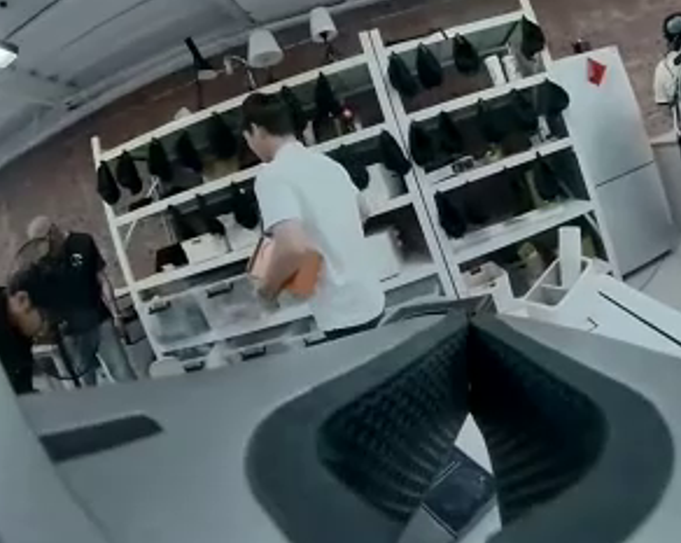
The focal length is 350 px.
the spot at pixel column 236, row 280 depth ... 2.39 meters.
the spot at pixel column 577, row 89 depth ... 1.54 meters.
the spot at pixel column 654, row 175 depth ... 1.58 meters.
